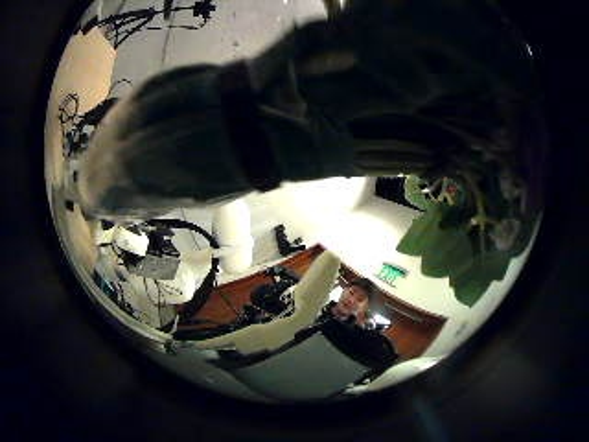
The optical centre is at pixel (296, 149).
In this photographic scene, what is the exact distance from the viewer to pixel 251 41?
3.226ft

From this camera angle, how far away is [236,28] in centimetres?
89.0

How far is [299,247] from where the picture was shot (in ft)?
4.116

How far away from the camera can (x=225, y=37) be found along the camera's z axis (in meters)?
0.862

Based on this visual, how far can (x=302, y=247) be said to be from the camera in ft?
4.142
